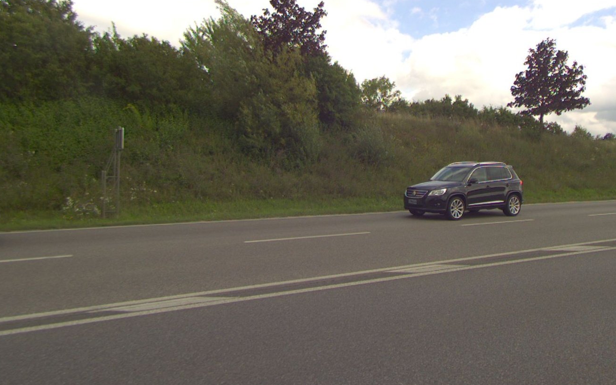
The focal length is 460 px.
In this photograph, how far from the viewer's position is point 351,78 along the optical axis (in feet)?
76.1

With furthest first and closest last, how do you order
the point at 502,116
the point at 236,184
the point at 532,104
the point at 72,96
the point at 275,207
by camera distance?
the point at 502,116 > the point at 532,104 > the point at 72,96 > the point at 236,184 > the point at 275,207

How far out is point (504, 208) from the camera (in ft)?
51.8

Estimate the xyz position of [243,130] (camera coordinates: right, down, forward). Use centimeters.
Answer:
(-266, -248, 1925)

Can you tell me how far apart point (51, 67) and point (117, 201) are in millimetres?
6183

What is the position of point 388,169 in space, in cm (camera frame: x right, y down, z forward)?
(367, -100, 2083)

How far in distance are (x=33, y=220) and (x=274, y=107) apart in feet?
32.4

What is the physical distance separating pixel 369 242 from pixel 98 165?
10698mm

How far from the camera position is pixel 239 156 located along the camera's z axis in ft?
60.9

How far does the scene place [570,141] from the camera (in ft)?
112

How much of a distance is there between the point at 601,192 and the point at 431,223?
58.6 feet

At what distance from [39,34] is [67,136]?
3.72 meters

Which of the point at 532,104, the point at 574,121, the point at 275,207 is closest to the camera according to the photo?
the point at 275,207

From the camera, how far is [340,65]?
24456 millimetres

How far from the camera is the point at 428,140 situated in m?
25.7

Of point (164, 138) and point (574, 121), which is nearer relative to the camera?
point (164, 138)

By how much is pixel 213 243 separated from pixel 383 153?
14338 millimetres

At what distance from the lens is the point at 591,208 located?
52.2 ft

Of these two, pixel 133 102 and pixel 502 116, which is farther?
pixel 502 116

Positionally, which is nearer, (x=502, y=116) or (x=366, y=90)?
(x=366, y=90)

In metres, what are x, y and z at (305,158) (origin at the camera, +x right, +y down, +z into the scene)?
(-0.08, -1.37, 19.41)

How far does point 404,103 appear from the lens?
3548 centimetres

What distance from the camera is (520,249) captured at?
806cm
